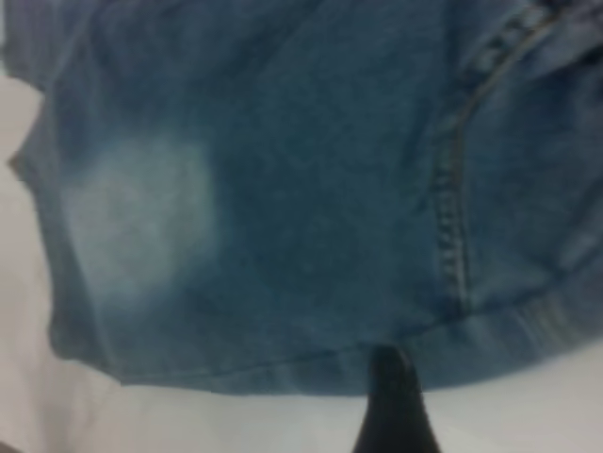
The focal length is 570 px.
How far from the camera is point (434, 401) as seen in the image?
24.9 cm

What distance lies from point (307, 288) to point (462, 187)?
10.2 centimetres

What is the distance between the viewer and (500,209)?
0.730ft

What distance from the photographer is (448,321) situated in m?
0.240

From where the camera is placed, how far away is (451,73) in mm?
228

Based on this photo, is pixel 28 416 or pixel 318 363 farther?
pixel 28 416

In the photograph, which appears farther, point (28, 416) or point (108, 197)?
point (28, 416)

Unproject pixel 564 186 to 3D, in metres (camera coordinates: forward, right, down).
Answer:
(0.205, 0.095, -0.016)

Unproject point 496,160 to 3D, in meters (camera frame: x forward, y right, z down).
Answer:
(0.221, 0.077, -0.027)

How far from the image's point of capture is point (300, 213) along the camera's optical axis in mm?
296

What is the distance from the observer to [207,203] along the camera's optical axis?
1.143ft

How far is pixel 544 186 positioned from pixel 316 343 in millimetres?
143

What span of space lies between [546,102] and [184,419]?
31.7cm

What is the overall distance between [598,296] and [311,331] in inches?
5.69

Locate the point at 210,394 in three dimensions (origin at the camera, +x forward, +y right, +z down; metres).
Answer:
(0.379, -0.056, 0.106)

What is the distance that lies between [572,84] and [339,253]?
126mm

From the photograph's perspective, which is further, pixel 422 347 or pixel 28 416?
pixel 28 416

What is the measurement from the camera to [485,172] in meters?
0.225

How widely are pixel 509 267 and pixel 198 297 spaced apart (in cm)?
20.6

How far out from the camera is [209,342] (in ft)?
1.192

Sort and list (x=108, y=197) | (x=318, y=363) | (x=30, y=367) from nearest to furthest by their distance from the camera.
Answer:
1. (x=318, y=363)
2. (x=108, y=197)
3. (x=30, y=367)

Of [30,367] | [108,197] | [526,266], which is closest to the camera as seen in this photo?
[526,266]

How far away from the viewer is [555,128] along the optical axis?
0.205 m
